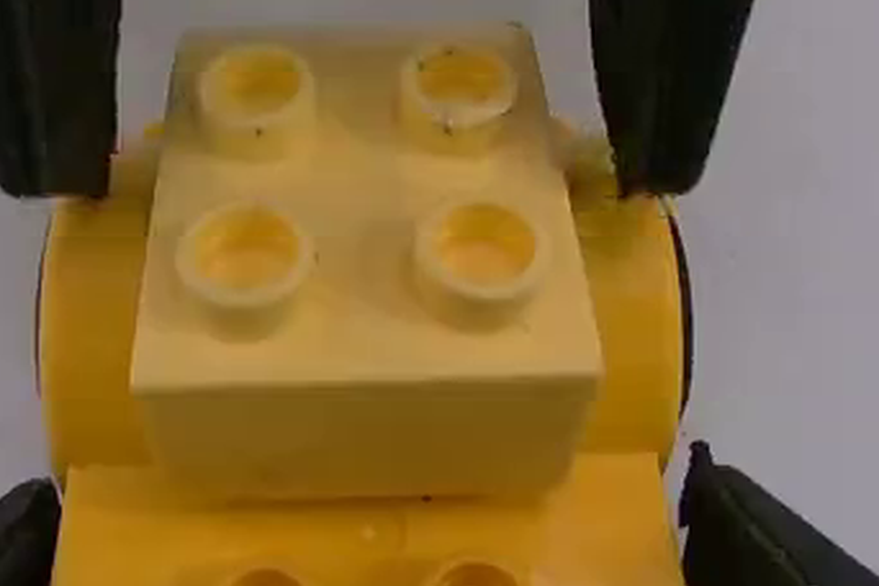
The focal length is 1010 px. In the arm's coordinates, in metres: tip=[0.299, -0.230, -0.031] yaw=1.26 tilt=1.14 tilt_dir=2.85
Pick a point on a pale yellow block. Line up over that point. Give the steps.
Pale yellow block: at (366, 284)
Where the gripper would land: (377, 528)
Gap right in the picture ≈ 0.000 m
Gap up in the picture ≈ 0.005 m
Picture right, in the arm's axes = (cos(yaw), sin(yaw)) = (cos(1.26), sin(1.26)) = (0.306, 0.952)
Picture up, in the arm's axes = (-sin(yaw), cos(yaw)) = (-0.952, 0.306)
Move = gap right × picture right + gap up × picture up = 0.000 × (0.306, 0.952) + 0.005 × (-0.952, 0.306) = (-0.005, 0.002) m
Goal = tip + move = (0.299, -0.230) + (-0.005, 0.002) = (0.294, -0.228) m
Distance to move = √((-0.005)² + 0.002²) = 0.005 m
Lined up already (within 0.02 m)? 0.005 < 0.02, so yes
